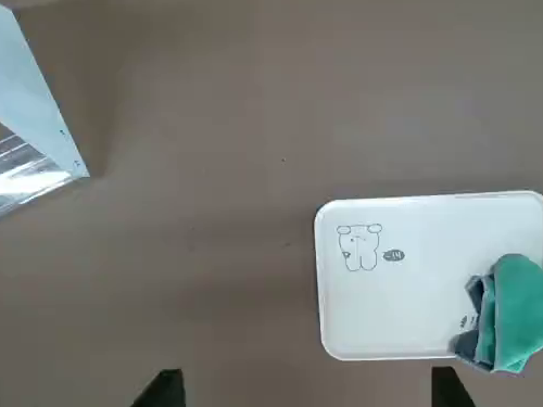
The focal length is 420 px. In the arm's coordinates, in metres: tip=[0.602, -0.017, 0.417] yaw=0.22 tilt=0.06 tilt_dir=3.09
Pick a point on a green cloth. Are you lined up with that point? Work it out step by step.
Green cloth: pixel (527, 313)
Going straight down, the gripper lands at: (348, 234)
Gap right in the image ≈ 0.222 m
Gap up in the image ≈ -0.093 m
Image right, in the arm's axes = (cos(yaw), sin(yaw)) = (cos(0.22), sin(0.22)) = (0.976, 0.218)
Image up, in the arm's axes = (-sin(yaw), cos(yaw)) = (-0.218, 0.976)
Move = gap right × image right + gap up × image up = 0.222 × (0.976, 0.218) + (-0.093) × (-0.218, 0.976) = (0.237, -0.042) m
Target = tip + move = (0.602, -0.017) + (0.237, -0.042) = (0.839, -0.059) m
Length of the move = √(0.237² + (-0.042)²) = 0.241 m
Lined up (within 0.02 m)? 0.241 ≥ 0.02, so no
